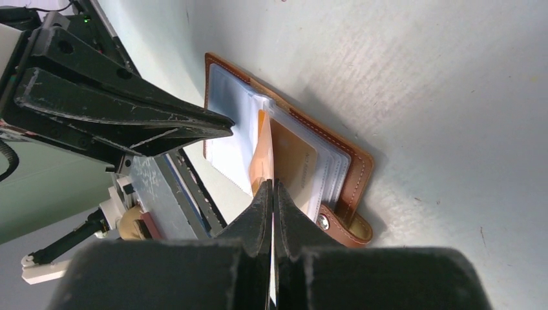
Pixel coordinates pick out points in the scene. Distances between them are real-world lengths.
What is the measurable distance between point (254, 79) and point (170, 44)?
13.4 centimetres

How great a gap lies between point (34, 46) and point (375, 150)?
0.640 feet

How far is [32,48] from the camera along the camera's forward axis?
156 mm

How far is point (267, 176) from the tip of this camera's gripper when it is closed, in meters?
0.010

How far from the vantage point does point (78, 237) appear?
0.974 metres

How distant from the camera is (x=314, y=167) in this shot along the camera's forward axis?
14.5 cm

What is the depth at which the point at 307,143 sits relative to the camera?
5.67 inches

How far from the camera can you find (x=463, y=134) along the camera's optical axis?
0.102 m

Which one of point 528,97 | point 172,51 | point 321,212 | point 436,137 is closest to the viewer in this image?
point 528,97

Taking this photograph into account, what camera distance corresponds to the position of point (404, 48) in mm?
107

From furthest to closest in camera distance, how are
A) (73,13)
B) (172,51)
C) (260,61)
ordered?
(73,13) > (172,51) > (260,61)

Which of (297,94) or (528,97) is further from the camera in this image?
(297,94)

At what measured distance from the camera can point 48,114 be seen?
0.160 metres

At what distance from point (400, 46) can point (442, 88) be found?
0.023 metres

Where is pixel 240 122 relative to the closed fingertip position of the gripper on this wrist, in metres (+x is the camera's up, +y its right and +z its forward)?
(0.041, -0.025, 0.057)

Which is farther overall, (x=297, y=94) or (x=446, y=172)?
(x=297, y=94)

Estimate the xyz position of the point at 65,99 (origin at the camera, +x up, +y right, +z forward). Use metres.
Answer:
(0.032, -0.121, 0.158)

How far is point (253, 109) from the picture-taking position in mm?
183

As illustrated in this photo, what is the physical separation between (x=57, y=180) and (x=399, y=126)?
200.2 cm

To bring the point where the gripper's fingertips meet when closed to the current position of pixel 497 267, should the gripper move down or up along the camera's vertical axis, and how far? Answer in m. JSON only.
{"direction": "down", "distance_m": 0.028}

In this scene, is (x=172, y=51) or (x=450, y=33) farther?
(x=172, y=51)

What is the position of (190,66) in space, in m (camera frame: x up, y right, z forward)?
(0.081, -0.078, 0.252)

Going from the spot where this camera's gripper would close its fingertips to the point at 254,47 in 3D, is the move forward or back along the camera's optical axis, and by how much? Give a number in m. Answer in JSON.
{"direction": "forward", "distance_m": 0.025}

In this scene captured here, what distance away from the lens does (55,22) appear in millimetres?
171

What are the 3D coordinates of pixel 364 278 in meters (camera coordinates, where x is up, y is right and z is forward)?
(-0.014, 0.010, 0.031)

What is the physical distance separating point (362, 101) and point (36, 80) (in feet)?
0.561

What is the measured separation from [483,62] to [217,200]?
0.932 ft
